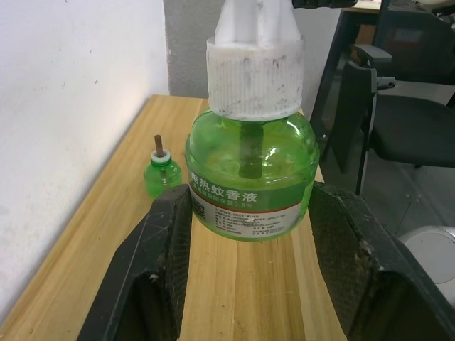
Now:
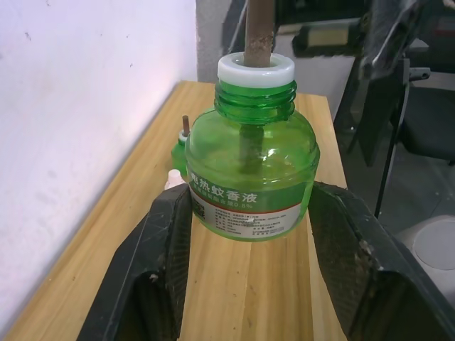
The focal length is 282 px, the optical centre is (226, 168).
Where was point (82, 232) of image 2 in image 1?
[44, 272]
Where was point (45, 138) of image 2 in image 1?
out of view
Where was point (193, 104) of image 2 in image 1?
[166, 119]
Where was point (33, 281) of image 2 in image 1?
out of view
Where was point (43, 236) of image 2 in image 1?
out of view
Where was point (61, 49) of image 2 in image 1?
[10, 67]
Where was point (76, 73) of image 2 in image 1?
[30, 93]
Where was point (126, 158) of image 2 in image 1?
[94, 181]
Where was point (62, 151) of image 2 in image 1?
[16, 182]
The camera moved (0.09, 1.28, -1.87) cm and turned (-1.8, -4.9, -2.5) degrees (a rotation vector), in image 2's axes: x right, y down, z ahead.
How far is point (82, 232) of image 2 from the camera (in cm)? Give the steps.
In image 1: (44, 272)
Lens distortion: small
Corrected for the turn = (44, 272) rotated by (1.8, 4.9, 2.5) degrees = (74, 250)
Shift in y = 250 − 232 = 18 px
Pixels from centre = 250 − 168 = 82 px
Depth = (focal length × move down − pixels from centre × move ahead) ÷ shift = (282 × 1.28 − 82 × (-1.87)) ÷ 18 = (360.96 − (-153.34)) ÷ 18 = 514.3 ÷ 18 = 28.6 cm
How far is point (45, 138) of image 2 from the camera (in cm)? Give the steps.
In image 1: out of view, so can't triangulate
Depth by eye ≈ 23.8 cm
